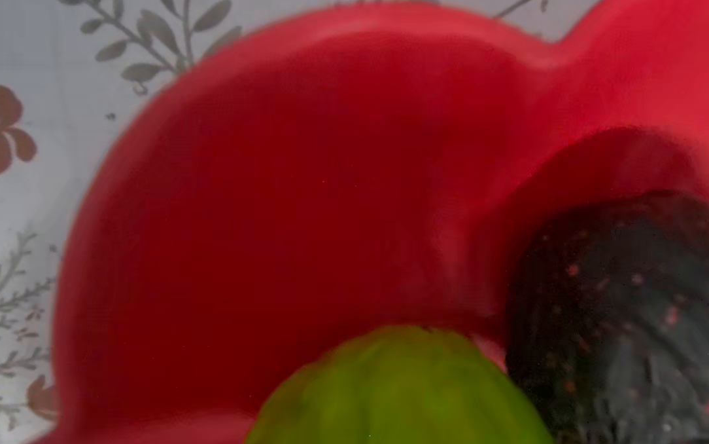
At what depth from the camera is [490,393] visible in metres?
0.075

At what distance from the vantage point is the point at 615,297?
7.2 cm

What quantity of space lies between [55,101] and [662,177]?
139mm

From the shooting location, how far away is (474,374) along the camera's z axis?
77 mm

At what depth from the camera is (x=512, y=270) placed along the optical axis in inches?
4.14

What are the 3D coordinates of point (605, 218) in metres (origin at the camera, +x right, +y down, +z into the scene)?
(0.049, -0.001, 0.081)

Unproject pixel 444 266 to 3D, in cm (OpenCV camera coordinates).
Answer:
(2.3, 1.1, 10.8)

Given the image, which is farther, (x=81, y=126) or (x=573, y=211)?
(x=81, y=126)

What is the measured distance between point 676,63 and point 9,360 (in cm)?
15.9

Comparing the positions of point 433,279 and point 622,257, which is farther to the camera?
point 433,279

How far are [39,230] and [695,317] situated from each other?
13.8cm

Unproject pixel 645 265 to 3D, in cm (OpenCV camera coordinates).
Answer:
(5.1, 0.7, 7.2)

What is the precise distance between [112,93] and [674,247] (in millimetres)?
121

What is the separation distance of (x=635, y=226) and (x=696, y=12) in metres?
0.034

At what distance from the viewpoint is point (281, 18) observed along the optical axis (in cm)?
11.1

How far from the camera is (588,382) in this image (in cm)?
7.2

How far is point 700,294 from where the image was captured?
68 mm

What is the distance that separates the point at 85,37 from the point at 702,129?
5.32 inches

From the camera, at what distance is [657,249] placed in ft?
0.238

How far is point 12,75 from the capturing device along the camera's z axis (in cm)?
11.0
